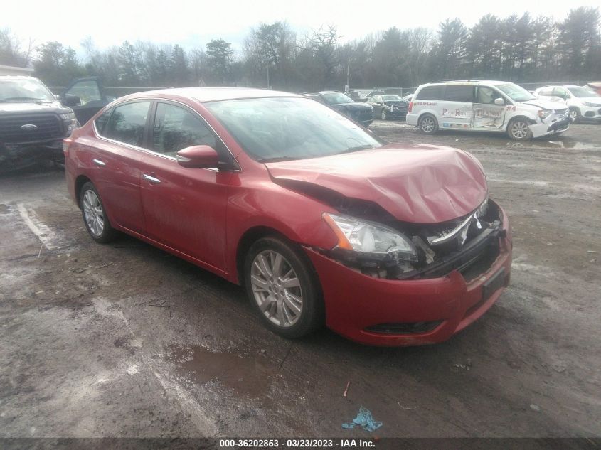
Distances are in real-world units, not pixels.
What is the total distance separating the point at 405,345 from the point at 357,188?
964 mm

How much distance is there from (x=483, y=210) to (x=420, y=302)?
3.66ft

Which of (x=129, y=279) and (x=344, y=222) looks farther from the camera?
(x=129, y=279)

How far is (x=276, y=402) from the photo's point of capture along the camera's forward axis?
2564 millimetres

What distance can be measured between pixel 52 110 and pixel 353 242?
875 centimetres

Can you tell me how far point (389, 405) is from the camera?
8.26ft

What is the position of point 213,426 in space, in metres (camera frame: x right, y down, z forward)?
(-0.46, 1.06, 2.40)

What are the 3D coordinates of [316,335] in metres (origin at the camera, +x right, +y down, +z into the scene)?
(0.11, 0.78, 3.19)

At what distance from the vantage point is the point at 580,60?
4597 centimetres

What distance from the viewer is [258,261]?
3.18 m

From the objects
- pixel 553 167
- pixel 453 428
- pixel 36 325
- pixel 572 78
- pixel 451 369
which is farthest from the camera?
pixel 572 78

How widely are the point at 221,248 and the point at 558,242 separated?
3666 millimetres

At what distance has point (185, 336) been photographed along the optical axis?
10.7 ft

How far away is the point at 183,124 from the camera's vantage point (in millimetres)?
3863

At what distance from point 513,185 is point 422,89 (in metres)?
9.83

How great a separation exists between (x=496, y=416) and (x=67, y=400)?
2.38 m

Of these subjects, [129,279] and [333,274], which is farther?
[129,279]

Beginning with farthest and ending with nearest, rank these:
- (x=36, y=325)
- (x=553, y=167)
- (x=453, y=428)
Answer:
(x=553, y=167) > (x=36, y=325) > (x=453, y=428)

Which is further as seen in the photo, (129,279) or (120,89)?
(120,89)

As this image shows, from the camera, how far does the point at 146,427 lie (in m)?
2.40

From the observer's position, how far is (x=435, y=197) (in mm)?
2871

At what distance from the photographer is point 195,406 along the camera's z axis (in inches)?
100

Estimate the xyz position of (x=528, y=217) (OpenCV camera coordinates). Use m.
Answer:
(2.92, -0.09, 5.83)
